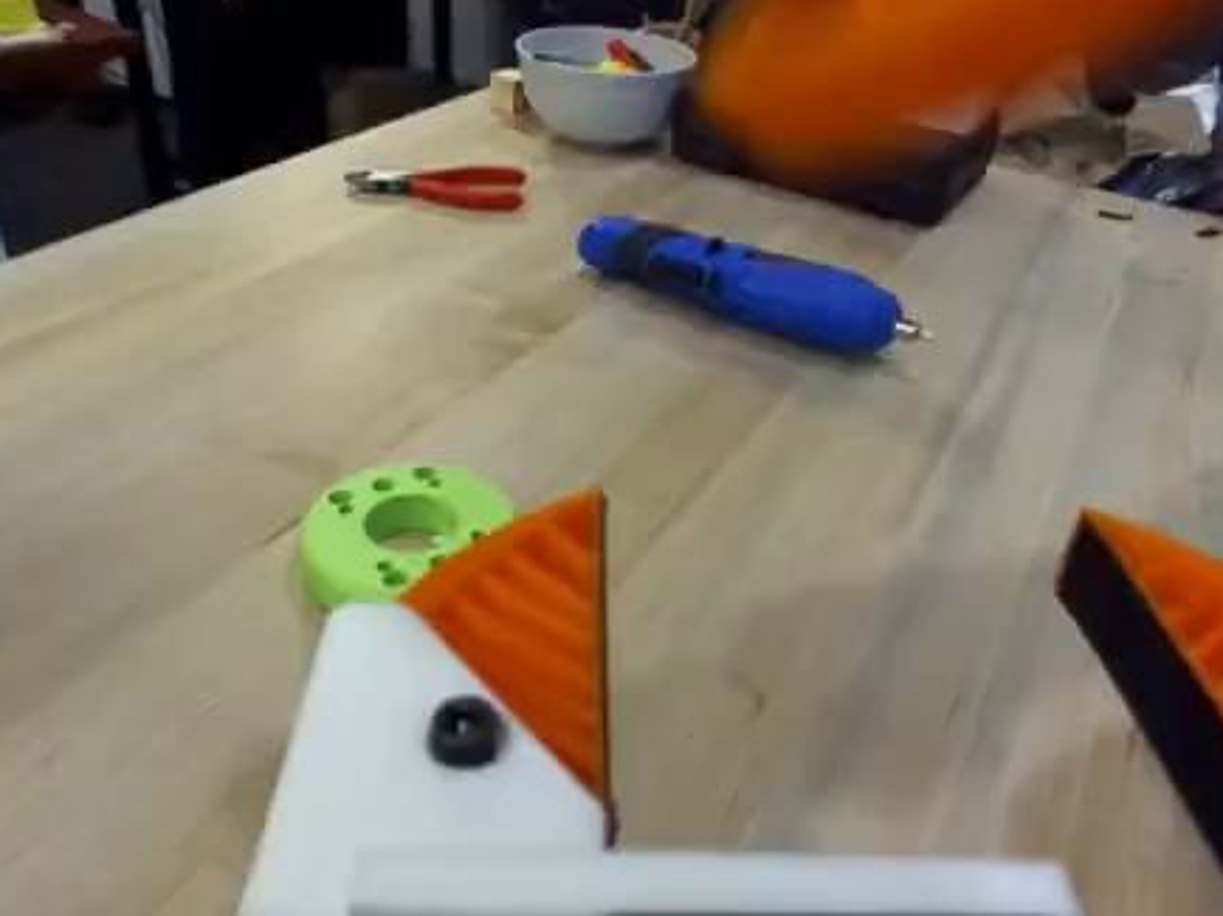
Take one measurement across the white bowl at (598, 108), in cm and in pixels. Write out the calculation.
Real size ≈ 12.7 cm
Opposite edges: (525, 85), (680, 85)
Apparent size = 680 - 525 = 155 px
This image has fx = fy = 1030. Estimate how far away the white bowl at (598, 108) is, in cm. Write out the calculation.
Distance from the camera = focal length * real size / apparent size = 1030 * 12.7 / 155 = 84.4 cm
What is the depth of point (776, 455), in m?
0.52
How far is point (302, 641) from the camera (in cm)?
39.0
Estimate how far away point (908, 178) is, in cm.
76.5
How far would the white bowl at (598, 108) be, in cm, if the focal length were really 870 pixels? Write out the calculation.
Distance from the camera = focal length * real size / apparent size = 870 * 12.7 / 155 = 71.3 cm
